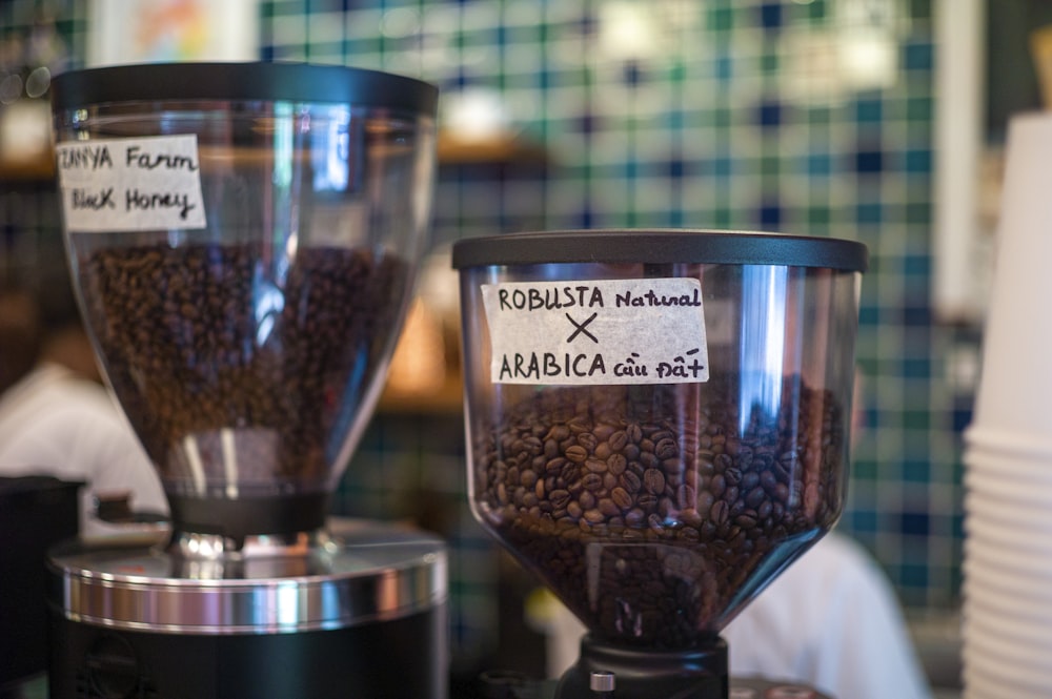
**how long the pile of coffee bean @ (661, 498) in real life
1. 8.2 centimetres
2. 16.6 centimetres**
2.

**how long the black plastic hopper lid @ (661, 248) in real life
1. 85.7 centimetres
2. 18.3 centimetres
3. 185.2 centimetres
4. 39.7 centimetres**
2.

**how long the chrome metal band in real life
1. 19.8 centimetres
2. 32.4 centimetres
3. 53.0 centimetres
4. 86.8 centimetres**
1.

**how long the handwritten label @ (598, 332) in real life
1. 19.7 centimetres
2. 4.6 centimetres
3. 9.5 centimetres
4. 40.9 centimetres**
3.

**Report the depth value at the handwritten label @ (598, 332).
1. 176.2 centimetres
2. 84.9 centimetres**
2.

